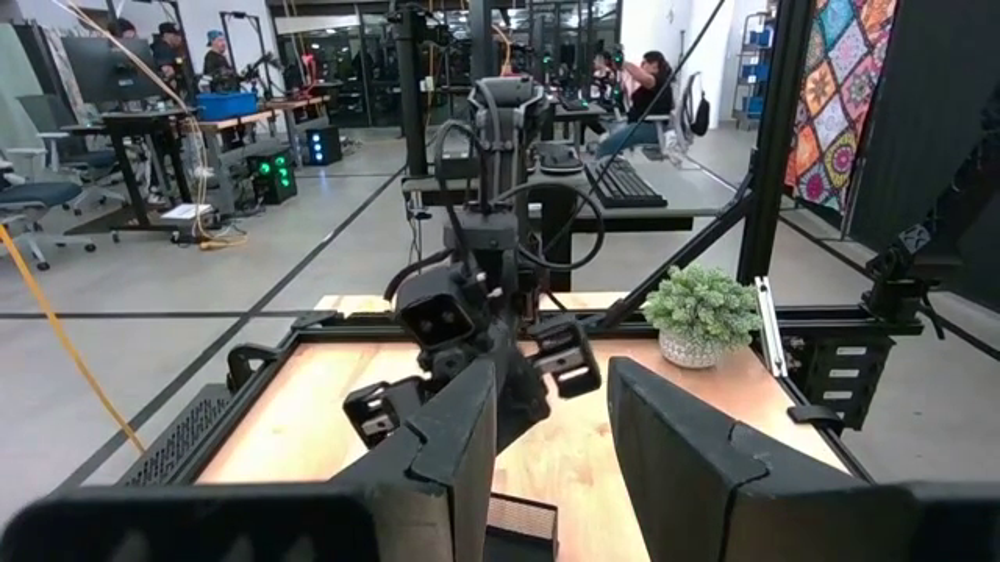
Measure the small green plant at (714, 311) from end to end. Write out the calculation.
Actual size: about 13.1 cm
Opposite edges: (660, 285), (751, 330)
Apparent size = sqrt((751 - 660)^2 + (330 - 285)^2) = 102 px
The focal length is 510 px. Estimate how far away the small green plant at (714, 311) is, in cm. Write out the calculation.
Distance from the camera = focal length * actual size / apparent size = 510 * 13.1 / 102 = 65.5 cm
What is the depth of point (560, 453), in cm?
58.2
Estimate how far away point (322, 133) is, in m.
5.617
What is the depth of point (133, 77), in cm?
355.7
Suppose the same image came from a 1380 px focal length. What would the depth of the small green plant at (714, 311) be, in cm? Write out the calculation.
Distance from the camera = focal length * actual size / apparent size = 1380 * 13.1 / 102 = 177.2 cm
